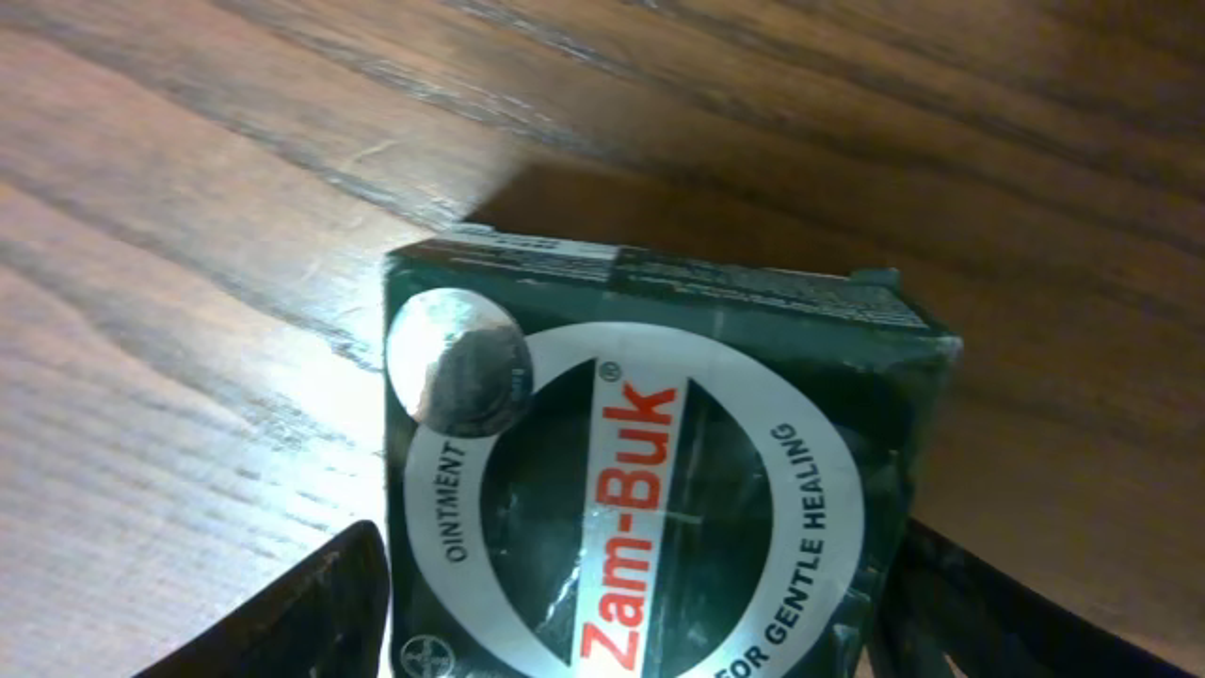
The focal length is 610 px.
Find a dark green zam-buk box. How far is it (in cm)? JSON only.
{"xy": [659, 411], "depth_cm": 6.6}
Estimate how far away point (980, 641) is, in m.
0.06
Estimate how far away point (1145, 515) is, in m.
0.09
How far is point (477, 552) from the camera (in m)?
0.07
